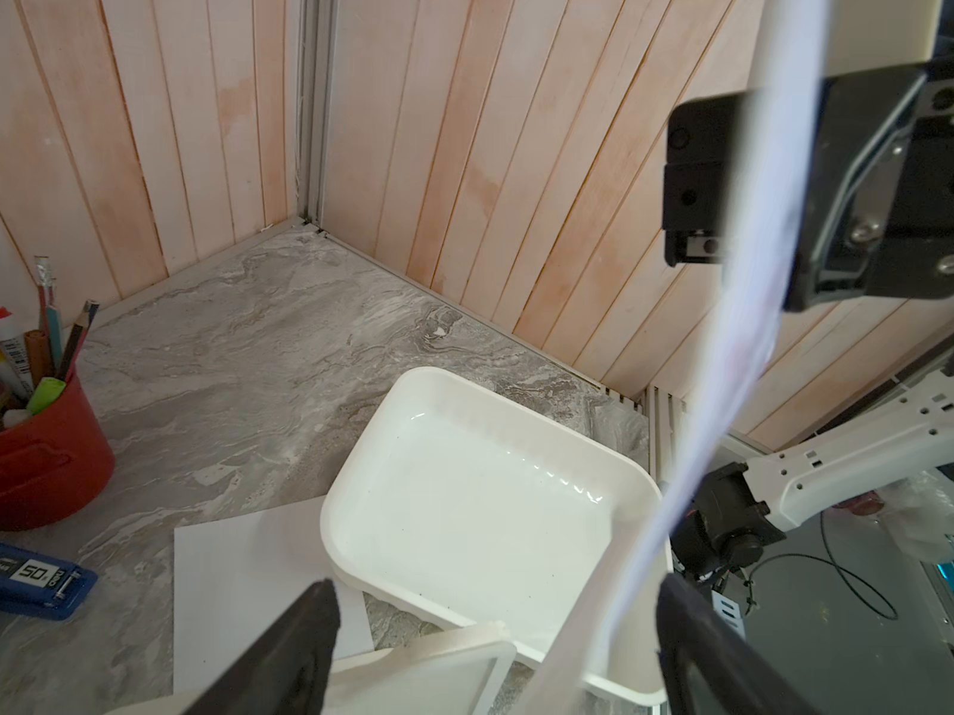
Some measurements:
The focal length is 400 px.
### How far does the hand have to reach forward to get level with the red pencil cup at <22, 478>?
The red pencil cup at <22, 478>: 15.3cm.

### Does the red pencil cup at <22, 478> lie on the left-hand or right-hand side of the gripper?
The red pencil cup at <22, 478>? left.

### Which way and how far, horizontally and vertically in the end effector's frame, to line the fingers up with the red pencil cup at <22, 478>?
You'd move 32.9cm to the left and 10.2cm down.

